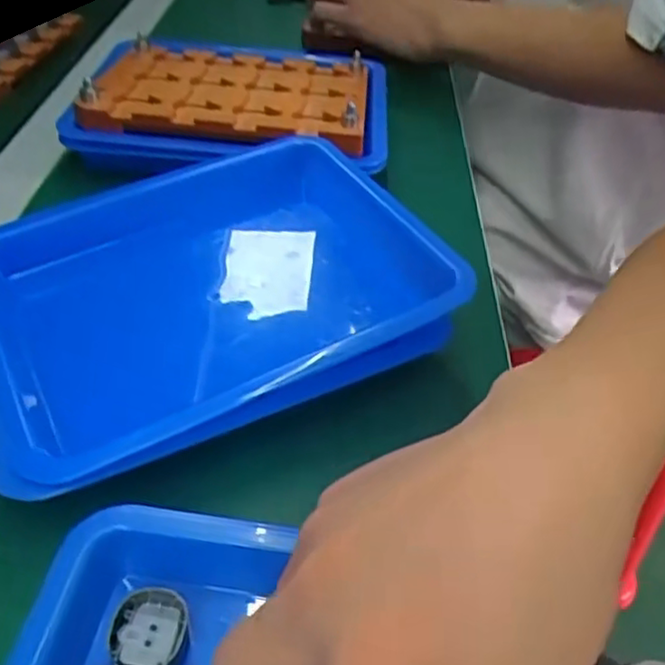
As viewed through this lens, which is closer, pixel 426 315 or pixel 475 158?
pixel 426 315

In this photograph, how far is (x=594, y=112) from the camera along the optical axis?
1.743 ft

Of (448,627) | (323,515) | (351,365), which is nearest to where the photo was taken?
(448,627)

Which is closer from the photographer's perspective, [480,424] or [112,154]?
[480,424]

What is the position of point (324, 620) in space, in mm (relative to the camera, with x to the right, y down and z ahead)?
(-2, 70, 167)

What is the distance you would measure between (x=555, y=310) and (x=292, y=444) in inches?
17.15

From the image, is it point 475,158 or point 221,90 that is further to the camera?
point 475,158

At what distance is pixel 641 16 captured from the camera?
445 millimetres

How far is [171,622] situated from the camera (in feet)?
0.788

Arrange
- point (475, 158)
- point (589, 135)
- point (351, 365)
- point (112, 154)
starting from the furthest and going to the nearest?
point (475, 158), point (589, 135), point (112, 154), point (351, 365)

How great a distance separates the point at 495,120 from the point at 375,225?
0.281 metres

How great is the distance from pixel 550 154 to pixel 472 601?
500 millimetres

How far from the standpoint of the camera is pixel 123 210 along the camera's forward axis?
15.05 inches

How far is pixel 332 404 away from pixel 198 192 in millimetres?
160

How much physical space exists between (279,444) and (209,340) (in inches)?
5.48

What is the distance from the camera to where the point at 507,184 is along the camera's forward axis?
0.644 meters

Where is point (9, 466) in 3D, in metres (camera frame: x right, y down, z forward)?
(-0.123, 0.051, 0.261)

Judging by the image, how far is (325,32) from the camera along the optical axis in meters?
0.643

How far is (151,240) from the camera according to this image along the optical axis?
39.5cm

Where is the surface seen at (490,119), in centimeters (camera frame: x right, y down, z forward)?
(13.8, -18.6, 60.1)

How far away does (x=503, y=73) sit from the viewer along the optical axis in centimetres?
55.1

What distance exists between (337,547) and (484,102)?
0.502m

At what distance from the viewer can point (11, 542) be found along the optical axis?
26.2 centimetres
